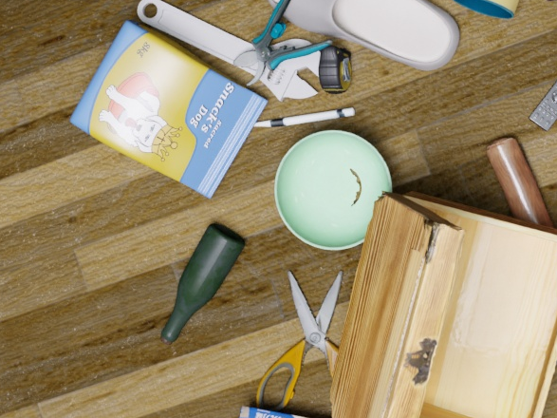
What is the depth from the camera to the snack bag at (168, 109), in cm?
114.1
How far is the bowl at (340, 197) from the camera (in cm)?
112.7
